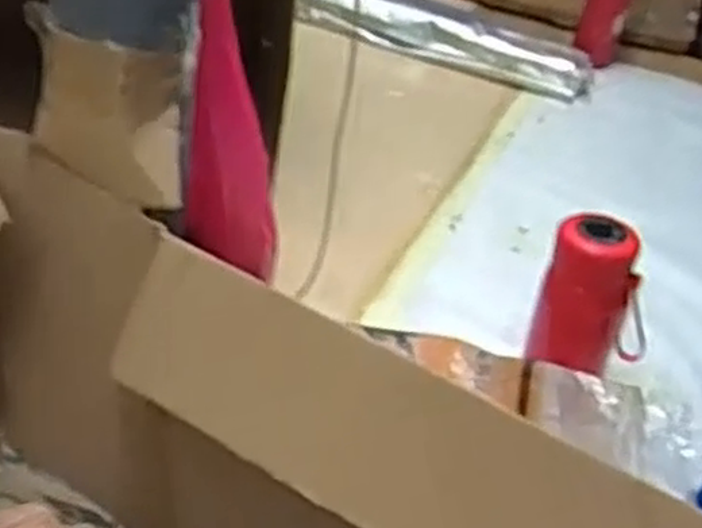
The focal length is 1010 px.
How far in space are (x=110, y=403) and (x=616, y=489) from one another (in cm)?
35.7

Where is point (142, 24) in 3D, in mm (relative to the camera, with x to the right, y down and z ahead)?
(-118, -135, 563)

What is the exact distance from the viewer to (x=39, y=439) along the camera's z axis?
0.766m

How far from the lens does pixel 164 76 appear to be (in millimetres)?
588

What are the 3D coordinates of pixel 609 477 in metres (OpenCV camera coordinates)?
(0.122, 0.101, 0.481)

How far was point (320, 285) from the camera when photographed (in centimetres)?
104.2

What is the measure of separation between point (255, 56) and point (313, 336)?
0.438 m

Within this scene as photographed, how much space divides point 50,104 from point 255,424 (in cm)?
22.7

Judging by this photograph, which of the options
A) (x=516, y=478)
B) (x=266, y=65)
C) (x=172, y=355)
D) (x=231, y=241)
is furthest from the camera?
(x=266, y=65)

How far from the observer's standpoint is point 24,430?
2.528ft

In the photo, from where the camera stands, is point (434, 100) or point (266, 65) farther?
point (434, 100)

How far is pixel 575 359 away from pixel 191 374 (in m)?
0.422

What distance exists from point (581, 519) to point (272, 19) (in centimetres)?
55.4

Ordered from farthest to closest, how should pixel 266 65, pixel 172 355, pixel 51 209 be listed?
1. pixel 266 65
2. pixel 51 209
3. pixel 172 355

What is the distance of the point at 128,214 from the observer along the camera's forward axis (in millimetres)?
587

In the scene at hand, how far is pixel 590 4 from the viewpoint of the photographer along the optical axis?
5.301 feet

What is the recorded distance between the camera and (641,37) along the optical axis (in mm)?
1922

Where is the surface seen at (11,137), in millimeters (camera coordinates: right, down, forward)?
(-217, -81, 638)

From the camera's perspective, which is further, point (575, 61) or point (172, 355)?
point (575, 61)

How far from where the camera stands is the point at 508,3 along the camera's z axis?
1.790 metres

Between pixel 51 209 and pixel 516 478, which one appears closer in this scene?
pixel 516 478

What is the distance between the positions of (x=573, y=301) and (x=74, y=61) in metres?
0.469

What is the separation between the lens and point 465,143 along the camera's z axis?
1346 millimetres
